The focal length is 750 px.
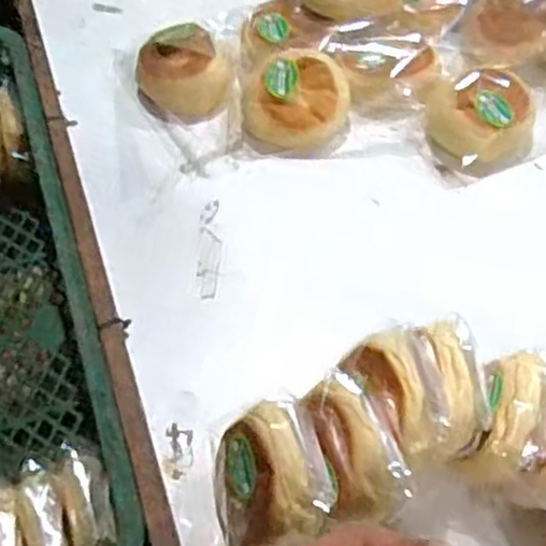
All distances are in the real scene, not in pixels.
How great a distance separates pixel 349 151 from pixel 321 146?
0.027 meters

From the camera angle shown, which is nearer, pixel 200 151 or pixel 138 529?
pixel 138 529

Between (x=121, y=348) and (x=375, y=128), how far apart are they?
1.000 ft

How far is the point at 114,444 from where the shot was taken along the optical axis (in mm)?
533

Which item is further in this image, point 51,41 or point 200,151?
point 51,41

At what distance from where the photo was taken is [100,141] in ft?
2.306

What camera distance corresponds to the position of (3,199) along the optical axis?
0.812 m

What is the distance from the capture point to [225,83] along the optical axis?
0.693 metres

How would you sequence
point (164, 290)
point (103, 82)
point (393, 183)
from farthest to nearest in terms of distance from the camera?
1. point (103, 82)
2. point (393, 183)
3. point (164, 290)

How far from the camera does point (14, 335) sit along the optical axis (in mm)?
749

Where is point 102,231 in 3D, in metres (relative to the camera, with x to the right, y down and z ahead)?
(-0.143, -0.035, 0.632)

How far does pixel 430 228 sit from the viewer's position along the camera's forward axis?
63.6 cm

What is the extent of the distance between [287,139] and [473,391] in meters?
0.310

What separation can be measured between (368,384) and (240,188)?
265 mm

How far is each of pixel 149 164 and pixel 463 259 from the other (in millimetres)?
291

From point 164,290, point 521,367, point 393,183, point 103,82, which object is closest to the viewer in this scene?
point 521,367

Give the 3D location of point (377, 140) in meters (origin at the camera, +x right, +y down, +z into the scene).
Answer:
(0.096, -0.121, 0.683)

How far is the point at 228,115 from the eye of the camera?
0.689 meters

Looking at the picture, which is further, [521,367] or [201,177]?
[201,177]

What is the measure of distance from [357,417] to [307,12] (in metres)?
0.462

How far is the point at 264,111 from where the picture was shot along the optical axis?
666 millimetres

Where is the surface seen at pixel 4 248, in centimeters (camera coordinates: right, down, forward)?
(-28.3, -2.5, 79.8)

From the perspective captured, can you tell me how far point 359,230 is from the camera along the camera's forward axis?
0.637 meters
